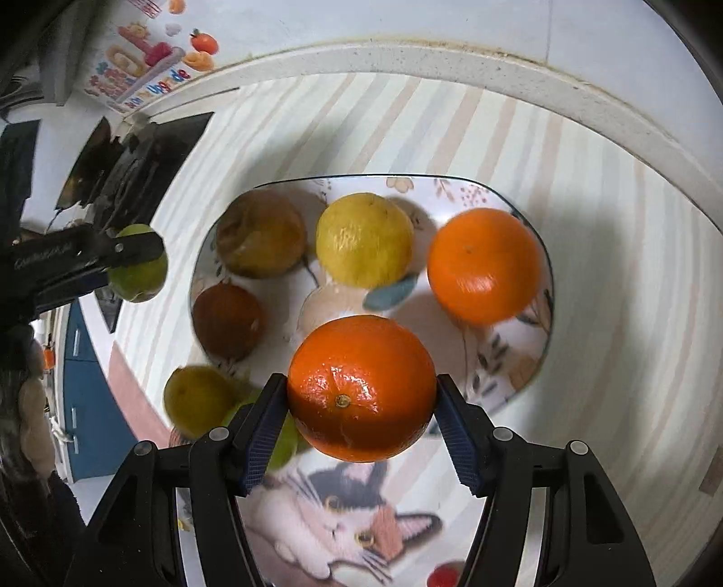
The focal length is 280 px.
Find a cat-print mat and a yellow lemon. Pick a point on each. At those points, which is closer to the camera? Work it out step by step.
Cat-print mat: at (344, 519), depth ~ 17.1 cm
Yellow lemon: at (364, 239), depth ~ 13.9 cm
Comparison: 13.9 < 17.1
Answer: yellow lemon
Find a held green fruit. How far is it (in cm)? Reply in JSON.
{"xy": [138, 276], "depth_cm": 13.7}
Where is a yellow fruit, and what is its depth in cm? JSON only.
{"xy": [199, 398], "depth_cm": 17.4}
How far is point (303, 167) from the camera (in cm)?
23.4
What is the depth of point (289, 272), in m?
0.210
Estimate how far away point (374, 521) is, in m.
0.164
